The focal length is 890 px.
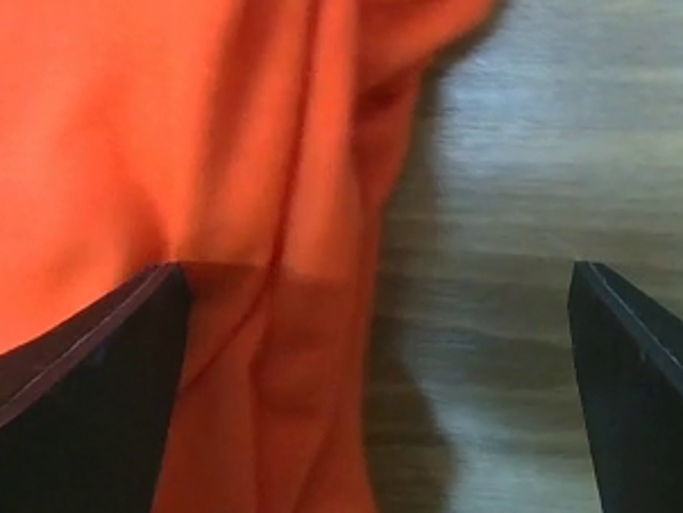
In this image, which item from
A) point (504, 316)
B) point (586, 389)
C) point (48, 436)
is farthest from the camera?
point (504, 316)

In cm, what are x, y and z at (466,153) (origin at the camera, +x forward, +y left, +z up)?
(16.1, -2.3, 1.9)

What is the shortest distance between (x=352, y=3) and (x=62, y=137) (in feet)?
0.173

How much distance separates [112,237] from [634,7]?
0.095 metres

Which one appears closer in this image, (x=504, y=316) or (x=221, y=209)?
(x=221, y=209)

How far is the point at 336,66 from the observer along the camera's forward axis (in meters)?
0.140

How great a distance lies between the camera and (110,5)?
145 millimetres

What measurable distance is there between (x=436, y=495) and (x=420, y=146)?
2.64 inches

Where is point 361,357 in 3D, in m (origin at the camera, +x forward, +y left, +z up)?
(0.164, -0.004, -0.018)

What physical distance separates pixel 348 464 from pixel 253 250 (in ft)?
0.147

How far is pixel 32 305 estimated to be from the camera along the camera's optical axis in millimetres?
153

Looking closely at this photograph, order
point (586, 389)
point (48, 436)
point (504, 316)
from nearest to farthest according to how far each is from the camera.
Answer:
point (48, 436) → point (586, 389) → point (504, 316)

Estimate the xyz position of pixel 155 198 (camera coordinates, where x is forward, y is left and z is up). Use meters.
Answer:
(0.146, 0.030, 0.010)

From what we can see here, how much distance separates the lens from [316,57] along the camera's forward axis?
14.0cm

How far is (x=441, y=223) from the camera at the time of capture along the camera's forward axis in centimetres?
16.5

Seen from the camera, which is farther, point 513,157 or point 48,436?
point 513,157

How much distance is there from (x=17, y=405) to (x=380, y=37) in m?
0.086

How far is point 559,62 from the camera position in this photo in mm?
152

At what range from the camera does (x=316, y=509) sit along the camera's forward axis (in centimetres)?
16.0

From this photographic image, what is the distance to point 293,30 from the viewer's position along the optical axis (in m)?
0.138

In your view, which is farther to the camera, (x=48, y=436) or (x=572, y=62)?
(x=572, y=62)

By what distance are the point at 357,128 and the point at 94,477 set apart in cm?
7.3

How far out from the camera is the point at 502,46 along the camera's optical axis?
0.508 feet
